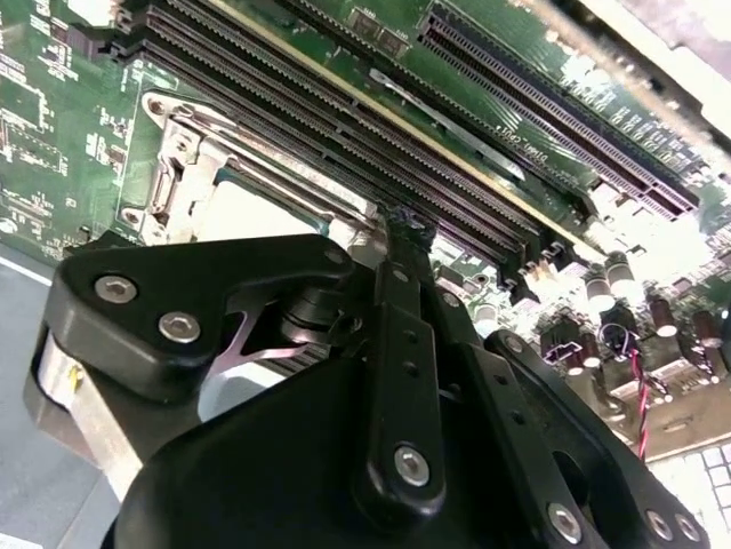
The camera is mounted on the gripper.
Q1. Would you say pixel (109, 158) or pixel (213, 436) is farther from the camera? Tell me briefly.
A1. Of pixel (109, 158) and pixel (213, 436), the one farther from the camera is pixel (109, 158).

Q2. Would you say pixel (616, 468) or pixel (224, 129) is farther from the camera? Tell me briefly.
A2. Of pixel (616, 468) and pixel (224, 129), the one farther from the camera is pixel (224, 129).

Q3. Would you say pixel (190, 334) or pixel (234, 136) is farther from the camera? Tell me briefly.
A3. Of pixel (190, 334) and pixel (234, 136), the one farther from the camera is pixel (234, 136).

Q4. camera to pixel (73, 302) distance pls
Tell me briefly.
A4. Pixel (73, 302) lies at roughly 6.7 cm from the camera.

Q5. Now find how far pixel (109, 158) is from pixel (213, 436). Tell me briefly.
A5. The straight-line distance between pixel (213, 436) and pixel (109, 158) is 14.1 cm.

Q6. What is the distance between pixel (616, 468) and pixel (224, 129), measured point to point? Tell me briefly.
A6. From pixel (616, 468) to pixel (224, 129) it is 13.6 cm.

Q7. What's the as-the-crow-flies distance from pixel (234, 136) to pixel (73, 302)? Tell me briefly.
A7. The actual distance between pixel (234, 136) and pixel (73, 302) is close to 9.0 cm.

